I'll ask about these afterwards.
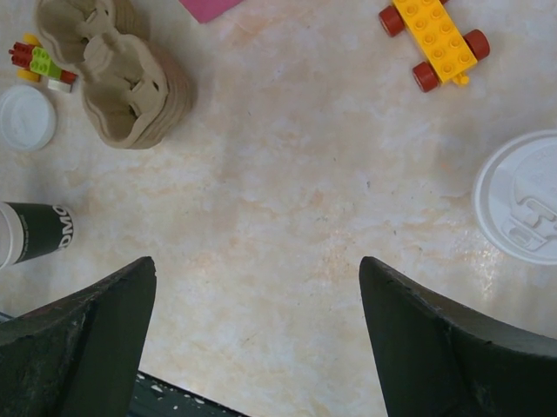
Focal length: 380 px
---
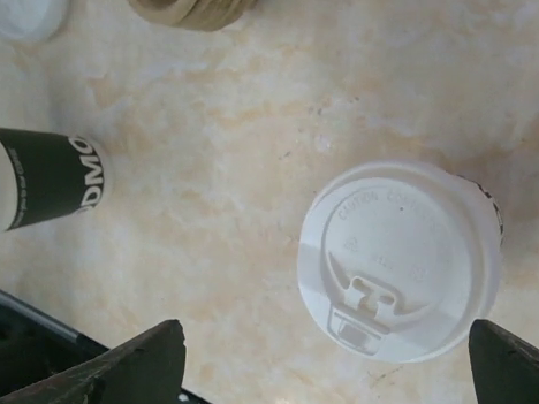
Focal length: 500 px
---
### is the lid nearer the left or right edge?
right

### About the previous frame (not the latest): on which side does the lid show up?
right

